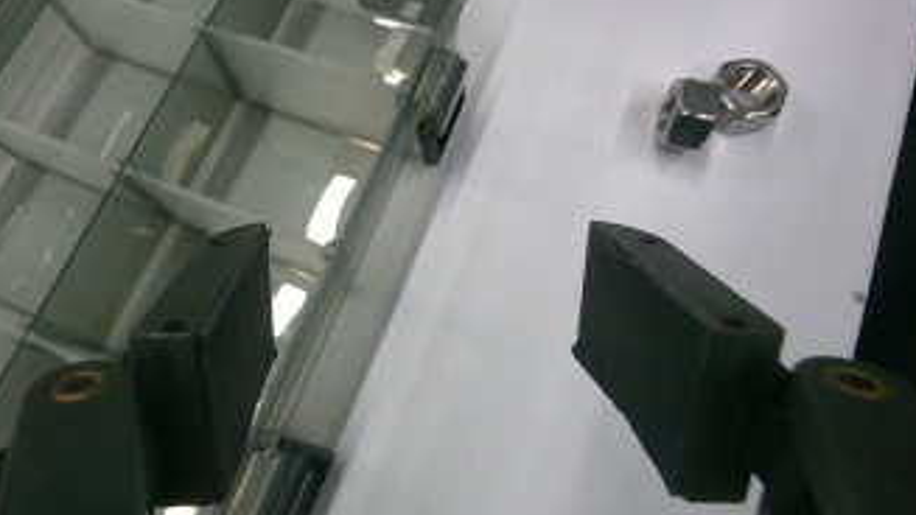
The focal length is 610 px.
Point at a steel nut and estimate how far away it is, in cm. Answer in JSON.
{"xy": [687, 116], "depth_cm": 18.1}
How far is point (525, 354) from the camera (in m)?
0.182
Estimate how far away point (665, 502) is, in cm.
16.7
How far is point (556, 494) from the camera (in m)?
0.169
